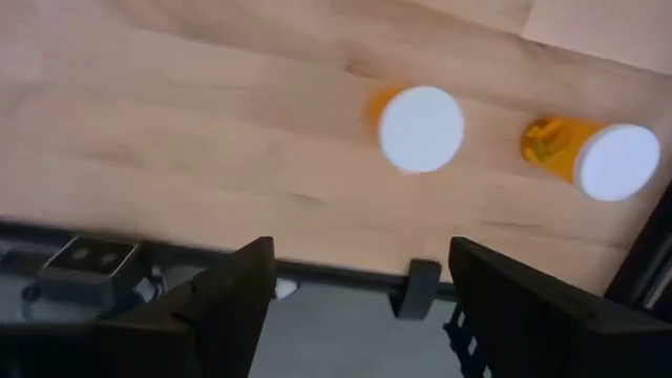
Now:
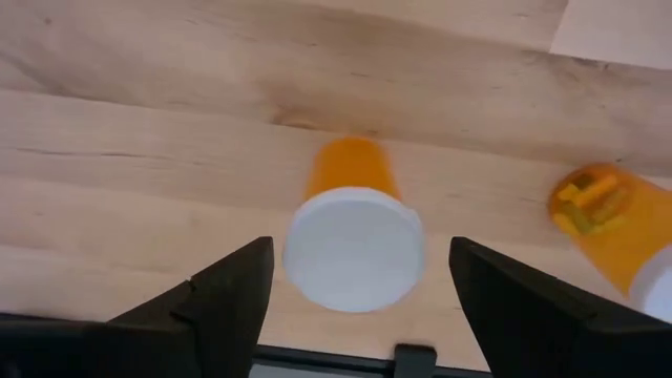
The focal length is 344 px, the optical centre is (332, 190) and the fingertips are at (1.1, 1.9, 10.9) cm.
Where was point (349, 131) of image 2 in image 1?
[395, 81]
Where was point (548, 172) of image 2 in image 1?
[521, 118]
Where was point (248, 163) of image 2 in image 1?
[322, 100]
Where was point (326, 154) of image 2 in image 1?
[378, 97]
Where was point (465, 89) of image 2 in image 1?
[470, 57]
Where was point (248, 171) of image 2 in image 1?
[321, 107]
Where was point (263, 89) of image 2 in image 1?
[341, 45]
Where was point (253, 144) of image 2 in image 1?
[328, 86]
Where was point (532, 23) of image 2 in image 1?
[508, 18]
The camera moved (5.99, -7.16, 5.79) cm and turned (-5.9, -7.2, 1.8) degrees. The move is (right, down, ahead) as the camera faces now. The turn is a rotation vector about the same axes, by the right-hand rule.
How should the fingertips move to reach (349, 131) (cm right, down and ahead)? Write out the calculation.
Match in image 1: (395, 81)
Lens distortion: small
Corrected for the turn = (395, 81) rotated by (5.9, 7.2, -1.8) degrees = (440, 33)
Parallax in y = 33 - 131 = -98 px
Pixels from centre = 33 - 190 = -157 px
Depth = (focal length × move down - pixels from centre × move ahead) / parallax = (344 × (-7.16) - (-157) × 5.79) / (-98) = (-2463.04 - (-909.03)) / (-98) = -1554.01 / (-98) = 15.9 cm
Right of the camera = (x - centre x) × depth / focal length = (349 - 332) × 15.9 / 344 = 0.8 cm
Down from the camera = (y - centre y) × depth / focal length = (131 - 190) × 15.9 / 344 = -2.7 cm
Offset = (right, down, depth) - fingertips = (0.8, -2.7, 15.9) - (1.1, 1.9, 10.9) = (-0.3, -4.6, 5.0) cm
Would the fingertips close on that exact spot? no
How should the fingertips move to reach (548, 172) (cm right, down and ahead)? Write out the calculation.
Match in image 1: (521, 118)
Lens distortion: small
Corrected for the turn = (521, 118) rotated by (5.9, 7.2, -1.8) degrees = (585, 65)
Parallax in y = 65 - 172 = -107 px
Pixels from centre = 65 - 190 = -125 px
Depth = (focal length × move down - pixels from centre × move ahead) / parallax = (344 × (-7.16) - (-125) × 5.79) / (-107) = (-2463.04 - (-723.75)) / (-107) = -1739.29 / (-107) = 16.3 cm
Right of the camera = (x - centre x) × depth / focal length = (548 - 332) × 16.3 / 344 = 10.2 cm
Down from the camera = (y - centre y) × depth / focal length = (172 - 190) × 16.3 / 344 = -0.9 cm
Offset = (right, down, depth) - fingertips = (10.2, -0.9, 16.3) - (1.1, 1.9, 10.9) = (9.1, -2.8, 5.4) cm
Would the fingertips close on that exact spot? no
